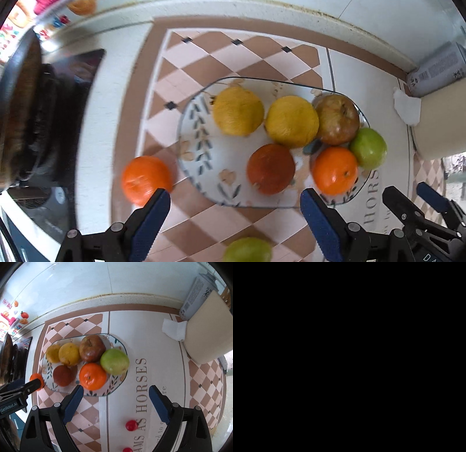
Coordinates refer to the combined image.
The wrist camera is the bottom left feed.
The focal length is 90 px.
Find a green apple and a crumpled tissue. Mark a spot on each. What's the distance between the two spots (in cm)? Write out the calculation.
Green apple: pixel (115, 361), depth ≈ 16.9 cm
Crumpled tissue: pixel (174, 330), depth ≈ 23.1 cm
Offset across the image ≈ 21.2 cm
Depth offset = 23.1 - 16.9 = 6.2 cm
Distance = √(offset across the image² + depth offset²) = √(21.2² + 6.2²) = 22.1 cm
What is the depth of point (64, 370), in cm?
19.2
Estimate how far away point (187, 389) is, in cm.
19.6
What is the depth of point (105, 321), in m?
0.27
